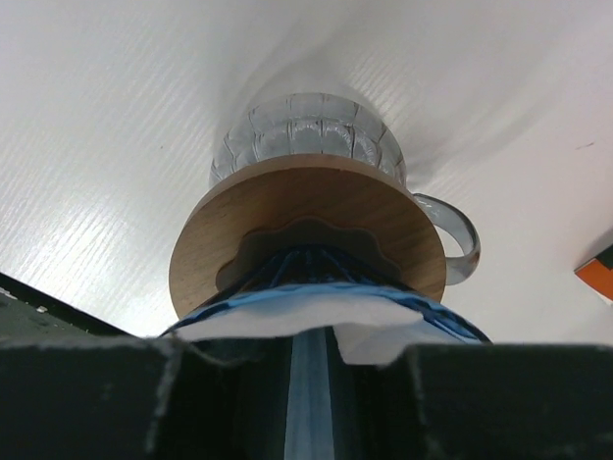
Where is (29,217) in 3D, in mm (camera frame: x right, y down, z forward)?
(-170, -8, 236)

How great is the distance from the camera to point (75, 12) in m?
0.18

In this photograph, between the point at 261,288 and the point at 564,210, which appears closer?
the point at 261,288

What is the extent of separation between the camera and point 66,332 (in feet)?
0.93

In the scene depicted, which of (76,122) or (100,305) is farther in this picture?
(100,305)

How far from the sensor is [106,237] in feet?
0.81

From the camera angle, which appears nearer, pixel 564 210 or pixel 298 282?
pixel 298 282

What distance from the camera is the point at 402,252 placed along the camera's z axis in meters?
0.13

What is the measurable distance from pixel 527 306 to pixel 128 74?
31.9cm

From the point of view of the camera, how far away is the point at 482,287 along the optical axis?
286 millimetres

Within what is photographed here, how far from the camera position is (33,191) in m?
0.23

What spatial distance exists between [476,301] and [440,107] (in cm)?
15.9

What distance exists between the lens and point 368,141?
0.600ft

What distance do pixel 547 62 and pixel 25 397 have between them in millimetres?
250

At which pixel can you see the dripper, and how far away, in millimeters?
[307, 224], 125 millimeters

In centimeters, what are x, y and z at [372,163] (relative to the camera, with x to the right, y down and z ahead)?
(3.0, -3.0, 17.3)

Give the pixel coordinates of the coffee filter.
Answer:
(307,309)

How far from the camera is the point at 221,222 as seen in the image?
124 mm

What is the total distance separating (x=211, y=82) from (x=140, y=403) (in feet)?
0.64
